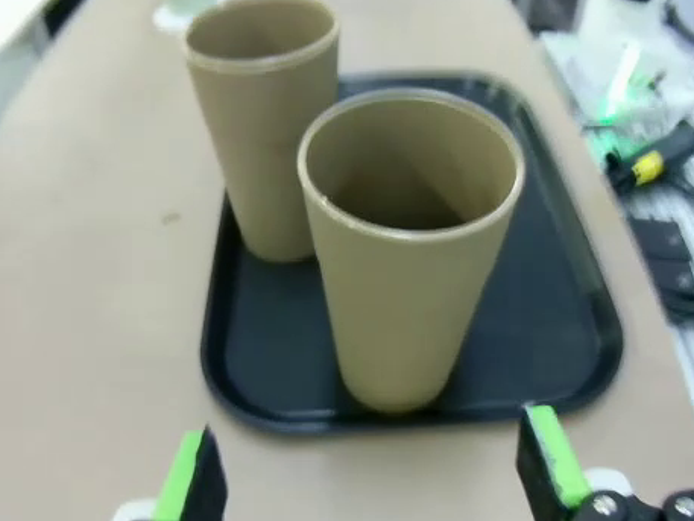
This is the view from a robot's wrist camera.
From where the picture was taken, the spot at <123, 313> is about 34 centimeters away.
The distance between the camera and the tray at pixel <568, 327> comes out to 35 centimeters.
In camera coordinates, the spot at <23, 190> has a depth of 40 centimeters.
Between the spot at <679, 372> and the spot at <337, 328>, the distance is 25 centimeters.
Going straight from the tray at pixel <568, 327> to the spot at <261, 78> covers 25 centimeters.
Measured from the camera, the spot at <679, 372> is 33 centimeters away.
